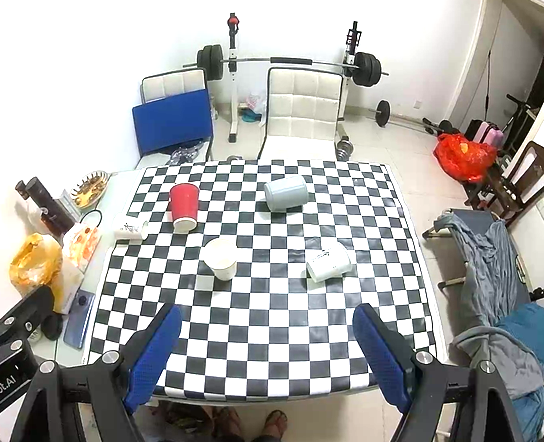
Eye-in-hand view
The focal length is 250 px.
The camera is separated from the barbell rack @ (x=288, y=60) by 74.4 inches.
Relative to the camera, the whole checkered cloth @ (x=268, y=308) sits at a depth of 23.1 inches.
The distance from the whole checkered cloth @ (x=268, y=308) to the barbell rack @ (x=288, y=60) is 83.3 inches.
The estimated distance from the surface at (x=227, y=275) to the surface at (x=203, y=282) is 3.3 inches.
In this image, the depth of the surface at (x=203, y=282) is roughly 24.4 inches.
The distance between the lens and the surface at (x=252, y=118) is 99.0 inches.
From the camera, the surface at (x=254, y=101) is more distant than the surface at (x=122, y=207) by 65.0 inches.
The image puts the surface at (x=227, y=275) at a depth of 23.2 inches.
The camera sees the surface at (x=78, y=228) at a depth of 24.9 inches.
